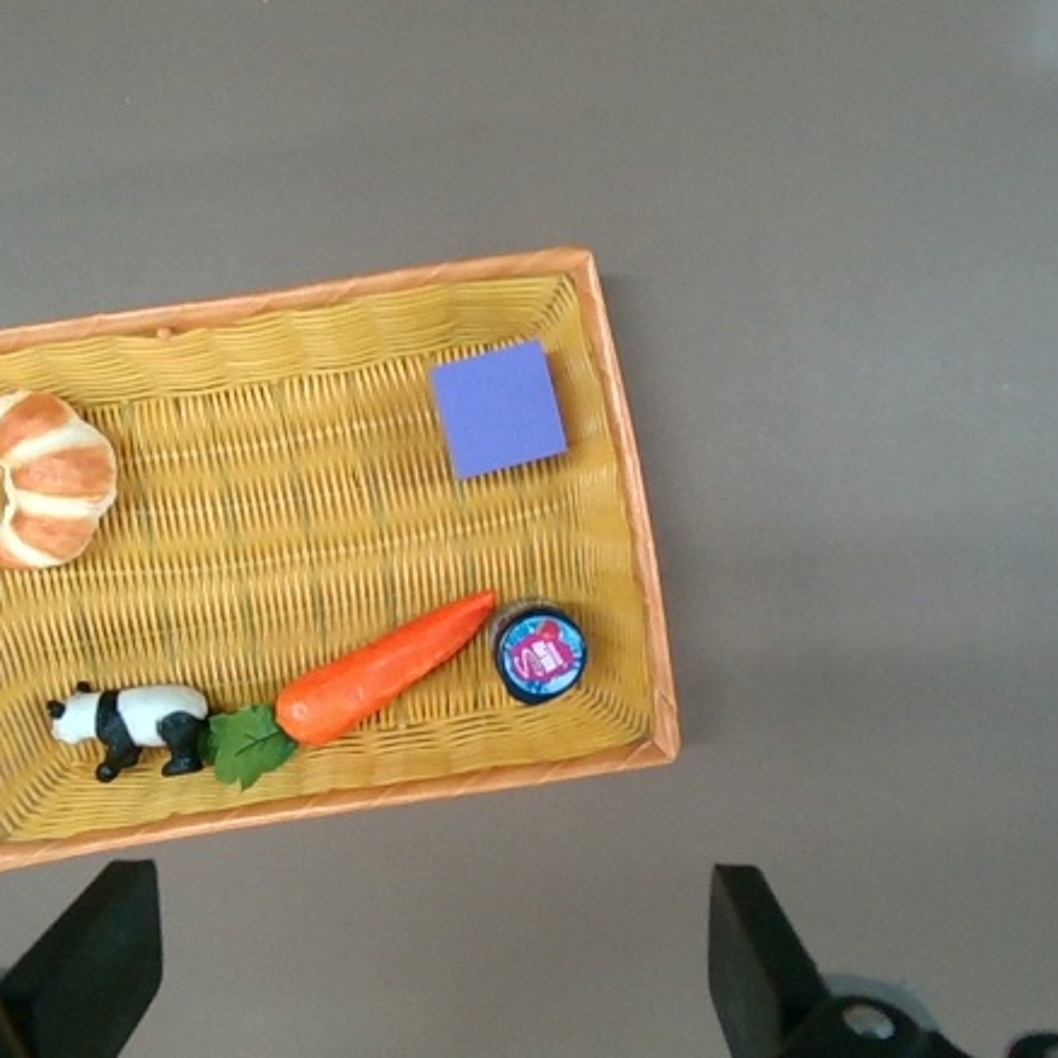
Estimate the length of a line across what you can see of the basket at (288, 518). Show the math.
True size ≈ 27.8 cm
Edges: (226, 301), (308, 814)
Size in the image = √((308 - 226)² + (814 - 301)²) = 520 px
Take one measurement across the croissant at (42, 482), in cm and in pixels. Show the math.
True size ≈ 9.5 cm
Edges: (29, 392), (55, 564)
Size in the image = √((55 - 29)² + (564 - 392)²) = 174 px
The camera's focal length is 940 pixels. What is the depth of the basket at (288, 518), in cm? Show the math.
Distance from the camera = focal length · true size / size in the image = 940 · 27.8 / 520 = 50.3 cm
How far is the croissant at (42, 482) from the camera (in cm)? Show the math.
Distance from the camera = focal length · true size / size in the image = 940 · 9.5 / 174 = 51.3 cm
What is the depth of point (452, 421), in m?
0.496
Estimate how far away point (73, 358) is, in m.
0.503
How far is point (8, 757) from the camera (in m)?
0.530
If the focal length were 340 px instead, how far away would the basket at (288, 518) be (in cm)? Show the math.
Distance from the camera = focal length · true size / size in the image = 340 · 27.8 / 520 = 18.2 cm
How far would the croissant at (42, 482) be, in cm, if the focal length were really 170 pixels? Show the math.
Distance from the camera = focal length · true size / size in the image = 170 · 9.5 / 174 = 9.3 cm
